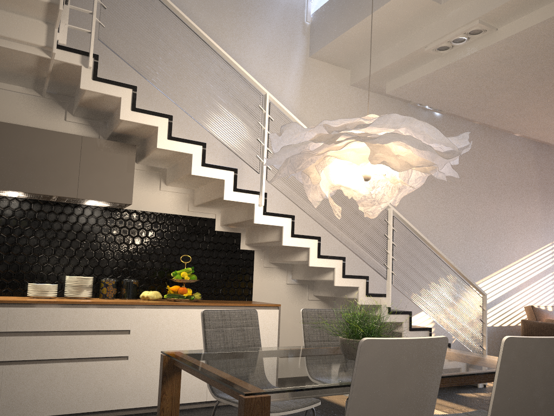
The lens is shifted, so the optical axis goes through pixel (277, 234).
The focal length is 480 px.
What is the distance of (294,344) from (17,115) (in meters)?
3.49

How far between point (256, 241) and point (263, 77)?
1880 mm

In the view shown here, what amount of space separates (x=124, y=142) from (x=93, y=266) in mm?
1165

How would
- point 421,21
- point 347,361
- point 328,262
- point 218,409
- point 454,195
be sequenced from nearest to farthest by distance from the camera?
point 347,361 < point 218,409 < point 328,262 < point 421,21 < point 454,195

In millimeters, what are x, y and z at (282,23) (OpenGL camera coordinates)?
(59, 2416, -5483)

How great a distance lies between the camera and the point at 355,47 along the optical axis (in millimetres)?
5365

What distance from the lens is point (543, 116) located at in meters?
6.37

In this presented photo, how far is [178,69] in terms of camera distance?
382 centimetres

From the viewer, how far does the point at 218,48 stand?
3.99 meters

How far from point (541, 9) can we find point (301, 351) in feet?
12.1

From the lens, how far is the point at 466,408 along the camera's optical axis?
444 cm

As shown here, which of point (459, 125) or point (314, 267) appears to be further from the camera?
point (459, 125)

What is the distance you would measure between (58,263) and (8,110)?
4.43 ft

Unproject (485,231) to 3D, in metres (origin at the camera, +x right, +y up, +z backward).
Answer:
(3.06, 0.05, -7.03)

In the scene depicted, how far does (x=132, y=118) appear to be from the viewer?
12.0 feet

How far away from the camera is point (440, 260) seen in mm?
5159

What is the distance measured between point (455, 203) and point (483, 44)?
2.58 metres

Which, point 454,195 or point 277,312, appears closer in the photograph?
point 277,312

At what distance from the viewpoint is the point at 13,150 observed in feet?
12.2

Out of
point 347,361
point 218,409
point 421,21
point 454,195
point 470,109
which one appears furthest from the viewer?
point 454,195

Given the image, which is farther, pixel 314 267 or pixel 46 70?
pixel 314 267

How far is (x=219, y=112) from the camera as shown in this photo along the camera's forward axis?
13.0 ft

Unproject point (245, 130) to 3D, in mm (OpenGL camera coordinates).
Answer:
(-265, 887, -4087)
